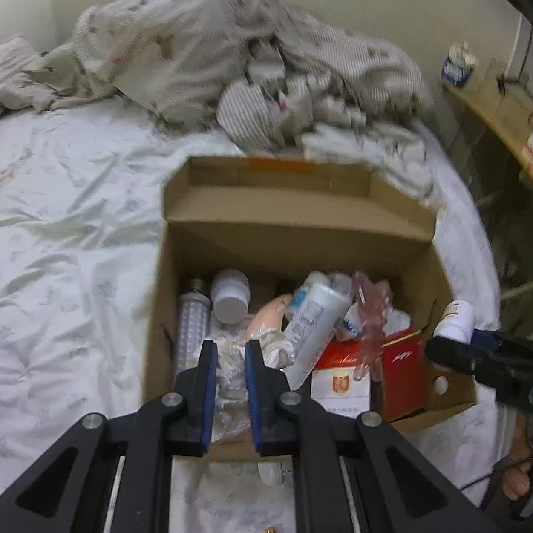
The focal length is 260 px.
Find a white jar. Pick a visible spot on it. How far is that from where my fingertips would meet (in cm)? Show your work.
Where the fingertips would meet: at (229, 345), depth ≈ 13.1 cm
White jar: at (230, 291), depth ≈ 24.2 cm
Forward = object depth - fingertip depth = 24.2 - 13.1 = 11.1 cm
Right of the fingertips ≈ 0.0 cm
Down from the fingertips ≈ -2.1 cm
Distance = √(forward² + right² + down²) = √(11.1² + 0.0² + (-2.1)²) = 11.3 cm
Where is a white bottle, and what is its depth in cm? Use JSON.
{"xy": [310, 329], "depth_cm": 19.6}
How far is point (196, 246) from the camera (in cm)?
24.2
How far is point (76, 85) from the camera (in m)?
0.621
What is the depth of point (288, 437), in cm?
6.5
